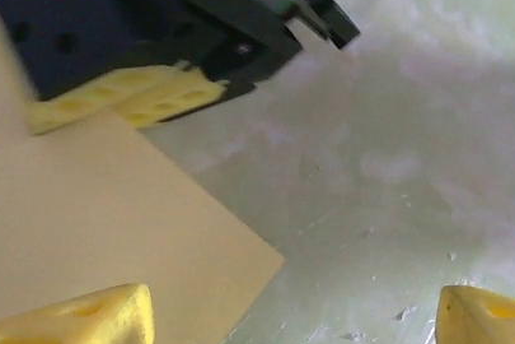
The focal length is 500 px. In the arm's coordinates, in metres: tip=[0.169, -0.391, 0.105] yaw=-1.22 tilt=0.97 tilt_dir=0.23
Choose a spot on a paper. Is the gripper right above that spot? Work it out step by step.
Paper: at (6, 222)
Going straight down, the gripper lands at: (251, 318)
Error right in the picture ≈ -0.082 m
Error up in the picture ≈ 0.025 m
Picture right, in the arm's axes = (cos(yaw), sin(yaw)) = (cos(-1.22), sin(-1.22)) = (0.344, -0.939)
Picture up, in the arm's axes = (-sin(yaw), cos(yaw)) = (0.939, 0.344)
Move = error right × picture right + error up × picture up = -0.082 × (0.344, -0.939) + 0.025 × (0.939, 0.344) = (-0.005, 0.086) m
New position = tip + move = (0.169, -0.391) + (-0.005, 0.086) = (0.164, -0.305) m
Distance to move = √((-0.005)² + 0.086²) = 0.086 m
Lined up (within 0.02 m)? 0.086 ≥ 0.02, so no
